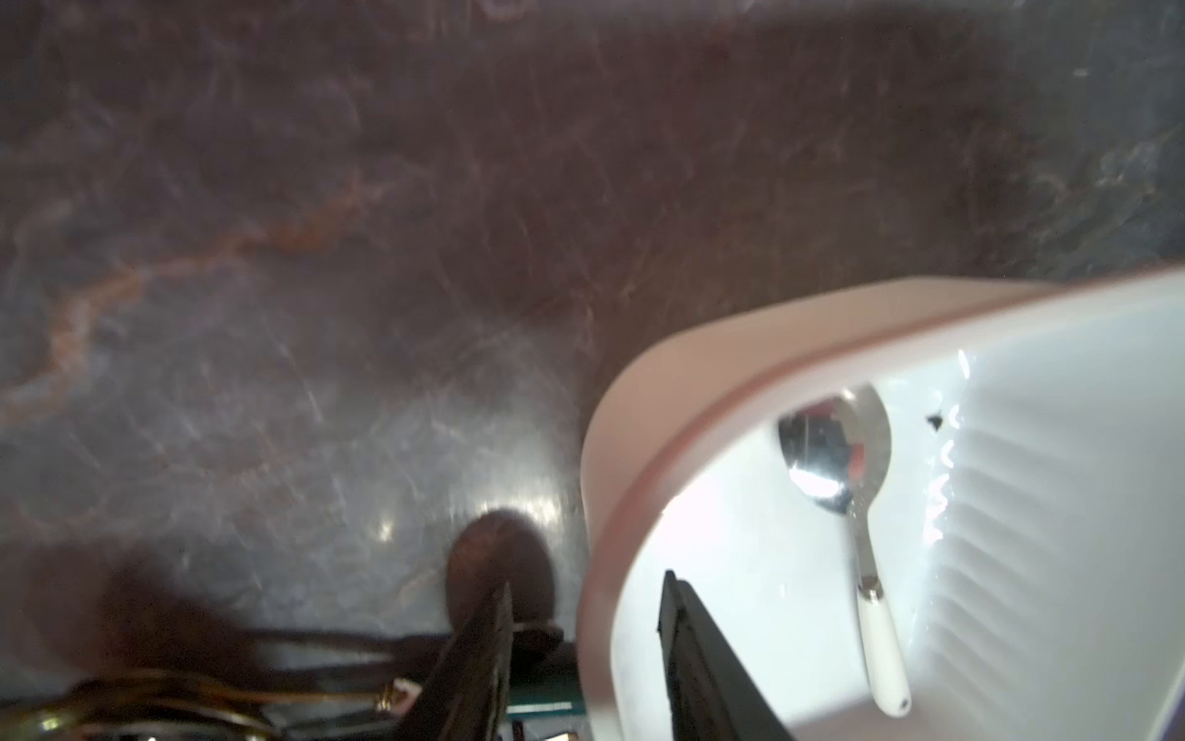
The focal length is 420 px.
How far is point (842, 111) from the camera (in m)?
0.117
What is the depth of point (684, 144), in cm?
11.2
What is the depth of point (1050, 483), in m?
0.137
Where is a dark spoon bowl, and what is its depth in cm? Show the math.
Pixel: (498, 563)
Edge pixels: (445, 571), (553, 563)
Size in pixels = √((553 − 445)² + (571 − 563)²) = 108 px
Real size ≈ 3.6 cm
Distance from the camera = focal length × real size / size in pixels = 420 × 3.6 / 108 = 14.0 cm
